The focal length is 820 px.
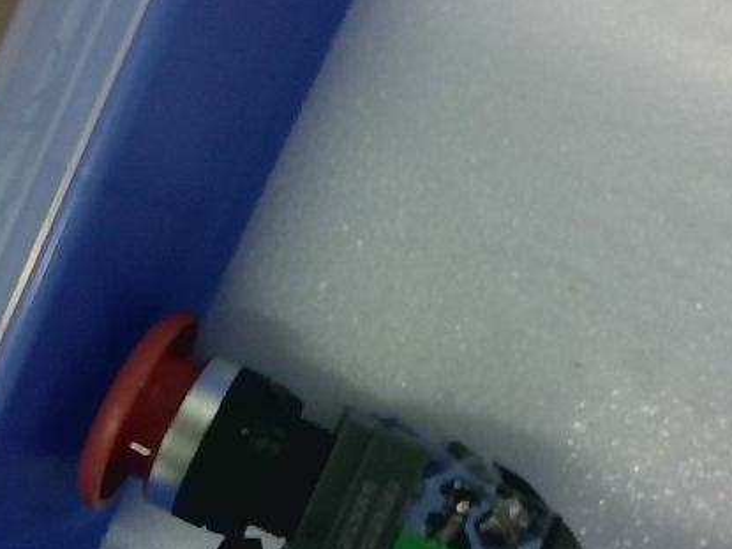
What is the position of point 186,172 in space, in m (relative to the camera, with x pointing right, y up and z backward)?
(-0.032, 0.018, -0.144)

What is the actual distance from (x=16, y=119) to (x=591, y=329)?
11.2cm

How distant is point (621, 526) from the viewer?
167 mm

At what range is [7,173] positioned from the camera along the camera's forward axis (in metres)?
0.122

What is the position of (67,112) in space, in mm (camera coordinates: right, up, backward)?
(-45, 24, -121)

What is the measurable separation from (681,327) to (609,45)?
0.188ft

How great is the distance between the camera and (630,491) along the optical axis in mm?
167

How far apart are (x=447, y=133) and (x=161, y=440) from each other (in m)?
0.080

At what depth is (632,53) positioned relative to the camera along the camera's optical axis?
162 millimetres

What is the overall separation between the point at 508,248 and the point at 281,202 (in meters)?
0.046

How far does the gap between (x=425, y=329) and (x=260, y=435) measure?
0.042m

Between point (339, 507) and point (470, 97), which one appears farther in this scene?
point (470, 97)

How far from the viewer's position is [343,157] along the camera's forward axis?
0.534ft

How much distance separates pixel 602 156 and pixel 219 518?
0.099 meters

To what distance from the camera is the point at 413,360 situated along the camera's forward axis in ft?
0.540

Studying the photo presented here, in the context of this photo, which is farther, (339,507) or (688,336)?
(688,336)

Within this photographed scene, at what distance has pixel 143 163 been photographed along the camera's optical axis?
0.133 m

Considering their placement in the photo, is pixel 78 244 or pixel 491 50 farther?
pixel 491 50

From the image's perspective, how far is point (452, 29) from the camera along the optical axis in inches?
6.36

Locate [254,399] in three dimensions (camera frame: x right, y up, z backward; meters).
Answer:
(-0.019, -0.022, -0.142)

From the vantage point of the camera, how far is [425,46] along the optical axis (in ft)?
0.531
